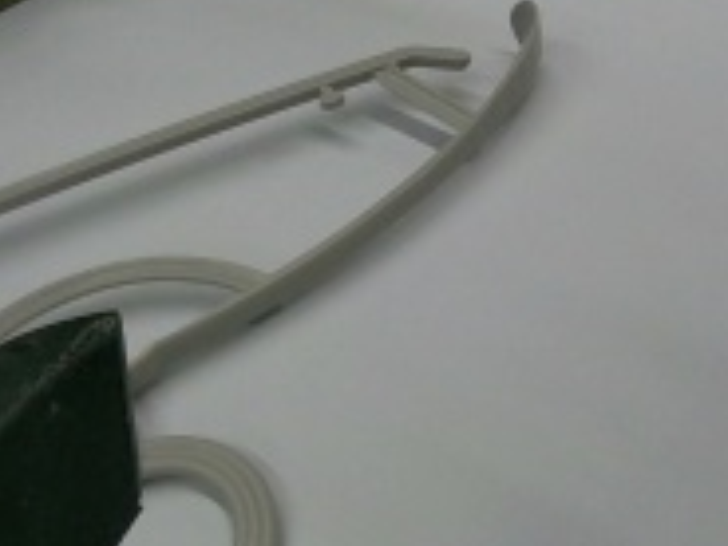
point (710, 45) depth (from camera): 351 mm
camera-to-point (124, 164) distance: 336 mm
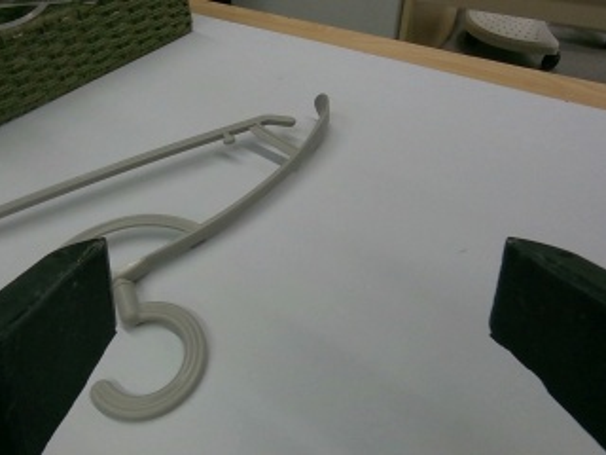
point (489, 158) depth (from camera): 328 mm
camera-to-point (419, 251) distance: 265 mm
